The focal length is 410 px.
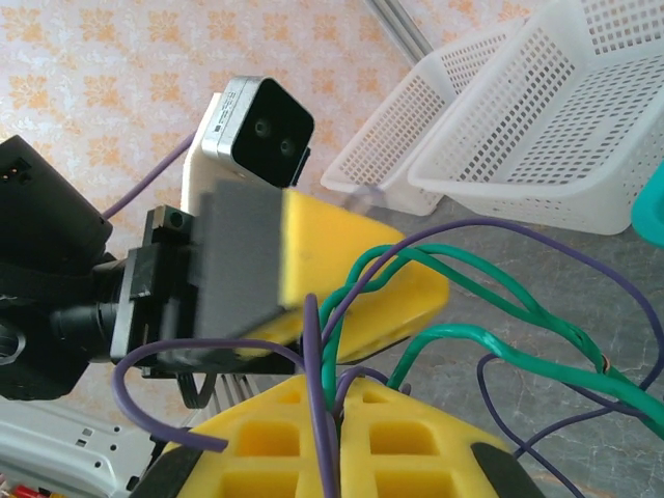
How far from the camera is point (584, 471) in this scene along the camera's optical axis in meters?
0.277

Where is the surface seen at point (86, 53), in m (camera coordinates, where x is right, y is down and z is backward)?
(-0.378, -0.291, -0.609)

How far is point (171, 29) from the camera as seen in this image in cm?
64.7

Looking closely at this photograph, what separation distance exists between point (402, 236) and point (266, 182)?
93 mm

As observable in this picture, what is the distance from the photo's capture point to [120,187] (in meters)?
0.657

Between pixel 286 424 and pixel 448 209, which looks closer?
pixel 286 424

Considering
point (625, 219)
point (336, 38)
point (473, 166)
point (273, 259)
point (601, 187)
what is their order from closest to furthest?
point (273, 259) → point (601, 187) → point (625, 219) → point (473, 166) → point (336, 38)

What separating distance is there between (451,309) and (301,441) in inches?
16.64

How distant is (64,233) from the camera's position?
0.180 metres

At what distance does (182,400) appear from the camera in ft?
2.483

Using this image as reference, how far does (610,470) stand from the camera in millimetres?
268

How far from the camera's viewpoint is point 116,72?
62.8cm

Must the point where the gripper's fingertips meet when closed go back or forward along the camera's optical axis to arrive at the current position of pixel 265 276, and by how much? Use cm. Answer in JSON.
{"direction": "forward", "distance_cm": 1.8}

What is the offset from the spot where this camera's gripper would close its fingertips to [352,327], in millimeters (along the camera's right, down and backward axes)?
(5, -10, -33)

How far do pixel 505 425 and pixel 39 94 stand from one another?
736mm

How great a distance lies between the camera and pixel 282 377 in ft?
2.046

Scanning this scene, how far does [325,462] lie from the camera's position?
0.193ft

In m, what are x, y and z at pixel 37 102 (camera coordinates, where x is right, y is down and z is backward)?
(-0.442, -0.213, -0.596)

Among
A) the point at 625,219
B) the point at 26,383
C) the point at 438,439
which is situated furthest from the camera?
the point at 625,219

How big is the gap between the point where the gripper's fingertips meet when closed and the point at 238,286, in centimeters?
4.3

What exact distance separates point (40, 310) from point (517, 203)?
0.387m

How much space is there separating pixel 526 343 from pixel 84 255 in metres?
0.353

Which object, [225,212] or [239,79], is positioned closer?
[225,212]

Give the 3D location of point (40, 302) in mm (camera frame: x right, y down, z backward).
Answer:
(-144, 28, -195)

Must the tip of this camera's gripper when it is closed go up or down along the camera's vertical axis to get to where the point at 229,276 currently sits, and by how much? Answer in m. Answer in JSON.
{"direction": "up", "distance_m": 0.026}

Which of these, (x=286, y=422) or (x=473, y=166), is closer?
(x=286, y=422)

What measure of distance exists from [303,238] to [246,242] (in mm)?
19
